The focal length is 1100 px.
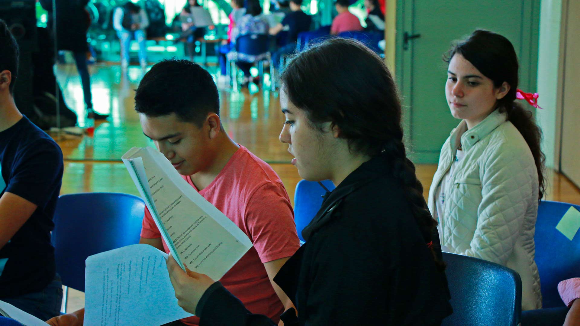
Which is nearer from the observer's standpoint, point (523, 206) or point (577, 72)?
point (523, 206)

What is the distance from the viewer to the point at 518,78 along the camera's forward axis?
11.8ft

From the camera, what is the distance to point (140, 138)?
1141 centimetres

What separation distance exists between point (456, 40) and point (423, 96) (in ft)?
18.1

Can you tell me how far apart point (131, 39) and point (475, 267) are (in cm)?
946

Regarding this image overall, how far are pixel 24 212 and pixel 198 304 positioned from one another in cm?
117

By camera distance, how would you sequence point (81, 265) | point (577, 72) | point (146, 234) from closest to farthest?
point (146, 234) → point (81, 265) → point (577, 72)

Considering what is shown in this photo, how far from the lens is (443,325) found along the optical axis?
2.49 meters

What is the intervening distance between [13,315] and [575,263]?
170cm

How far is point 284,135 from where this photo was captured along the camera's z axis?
1.91 metres

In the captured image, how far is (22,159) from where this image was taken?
9.68 ft

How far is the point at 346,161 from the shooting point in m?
1.80

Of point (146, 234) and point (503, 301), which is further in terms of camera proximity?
point (146, 234)

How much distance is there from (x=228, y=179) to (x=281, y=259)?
37cm

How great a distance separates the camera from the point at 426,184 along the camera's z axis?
8148 mm

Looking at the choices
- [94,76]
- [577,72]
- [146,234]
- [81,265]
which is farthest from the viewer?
[94,76]

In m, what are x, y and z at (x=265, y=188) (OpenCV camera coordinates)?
(-0.05, 0.06, 2.46)

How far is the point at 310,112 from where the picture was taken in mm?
1759

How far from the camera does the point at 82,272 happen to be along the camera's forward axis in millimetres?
3596

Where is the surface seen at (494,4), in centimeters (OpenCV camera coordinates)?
(163, -126, 876)

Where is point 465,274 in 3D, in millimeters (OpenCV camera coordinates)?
(403, 257, 2521)

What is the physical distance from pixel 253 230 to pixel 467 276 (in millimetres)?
518

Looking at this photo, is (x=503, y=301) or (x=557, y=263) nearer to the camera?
(x=503, y=301)
